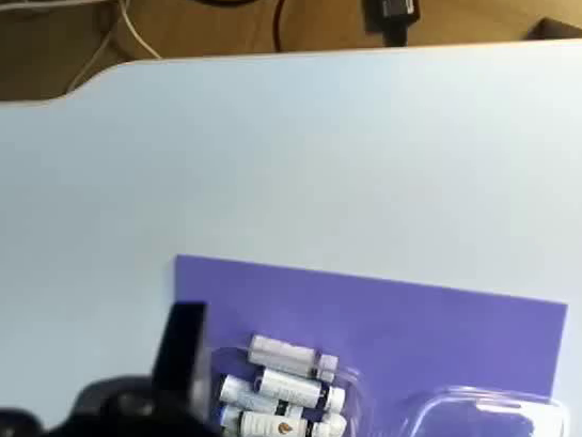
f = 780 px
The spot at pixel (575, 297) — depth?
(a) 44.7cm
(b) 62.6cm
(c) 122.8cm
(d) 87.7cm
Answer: b
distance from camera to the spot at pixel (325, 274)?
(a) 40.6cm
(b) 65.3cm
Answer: b
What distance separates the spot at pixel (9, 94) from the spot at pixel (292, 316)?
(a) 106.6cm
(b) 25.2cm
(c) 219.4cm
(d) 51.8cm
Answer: a
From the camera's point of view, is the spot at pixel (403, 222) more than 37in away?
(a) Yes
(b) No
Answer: b
